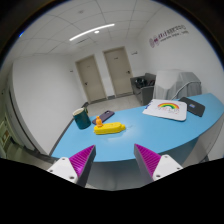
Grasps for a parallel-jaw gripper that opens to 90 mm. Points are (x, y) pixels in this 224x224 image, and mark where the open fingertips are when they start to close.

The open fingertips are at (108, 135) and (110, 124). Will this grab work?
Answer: Yes

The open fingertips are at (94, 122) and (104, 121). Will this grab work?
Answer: Yes

